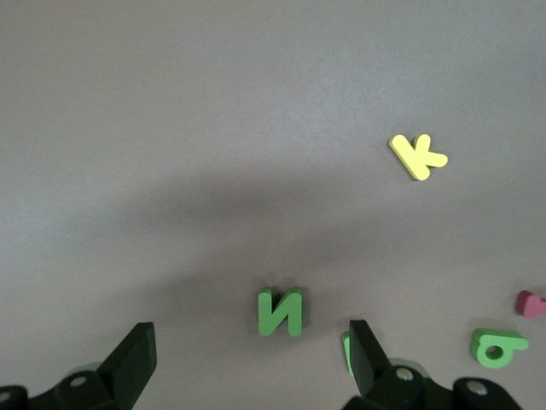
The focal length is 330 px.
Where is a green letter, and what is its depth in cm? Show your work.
Position in the image: (288, 307)
Opposite edges: (258, 311), (301, 311)
Span in the image = 301 - 258 = 43 px
Real span: about 2.9 cm
Distance from the camera = focal length * real span / span in the image = 330 * 2.9 / 43 = 22.3 cm
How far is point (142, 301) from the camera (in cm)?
23.5
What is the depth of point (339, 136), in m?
0.214
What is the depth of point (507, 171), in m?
0.213
